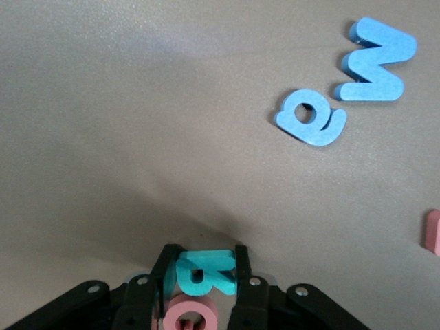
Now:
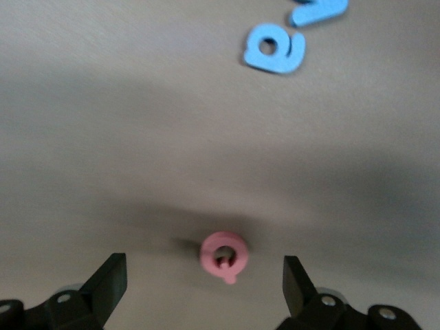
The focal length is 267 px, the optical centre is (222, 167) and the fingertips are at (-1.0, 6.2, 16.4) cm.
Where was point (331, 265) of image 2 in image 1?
out of view
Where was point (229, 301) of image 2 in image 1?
out of view
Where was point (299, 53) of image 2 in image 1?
[336, 129]
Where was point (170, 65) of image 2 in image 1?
[191, 101]
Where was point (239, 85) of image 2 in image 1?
[261, 143]
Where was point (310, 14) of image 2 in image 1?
[359, 92]
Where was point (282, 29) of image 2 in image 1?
[326, 100]
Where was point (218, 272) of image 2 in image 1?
out of view
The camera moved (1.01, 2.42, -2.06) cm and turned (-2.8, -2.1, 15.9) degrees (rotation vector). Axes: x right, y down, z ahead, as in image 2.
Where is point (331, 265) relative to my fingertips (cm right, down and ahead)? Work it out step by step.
In image 1: out of view, so can't triangulate
Depth by eye ≈ 19.7 cm
Right of the camera = (x − centre x) × depth ÷ focal length = (331 − 222) × 19.7 ÷ 267 = 8.0 cm
Down from the camera = (y − centre y) × depth ÷ focal length = (265 − 167) × 19.7 ÷ 267 = 7.2 cm
From the fingertips = (right, down, depth) − fingertips = (8.0, 7.2, 19.7) − (-1.0, 6.2, 16.4) = (9.0, 1.0, 3.3) cm
Between the fingers? no
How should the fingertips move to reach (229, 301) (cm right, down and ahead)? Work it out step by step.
In image 1: out of view, so can't triangulate
Depth by eye ≈ 20.0 cm
Right of the camera = (x − centre x) × depth ÷ focal length = (229 − 222) × 20.0 ÷ 267 = 0.5 cm
Down from the camera = (y − centre y) × depth ÷ focal length = (301 − 167) × 20.0 ÷ 267 = 10.0 cm
From the fingertips = (right, down, depth) − fingertips = (0.5, 10.0, 20.0) − (-1.0, 6.2, 16.4) = (1.5, 3.8, 3.6) cm
Between the fingers? no
